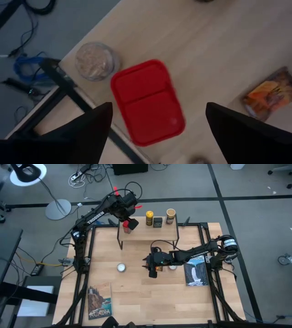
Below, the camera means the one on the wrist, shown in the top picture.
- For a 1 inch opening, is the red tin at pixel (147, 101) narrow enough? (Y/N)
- N
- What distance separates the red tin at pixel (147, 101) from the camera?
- 11.8 centimetres
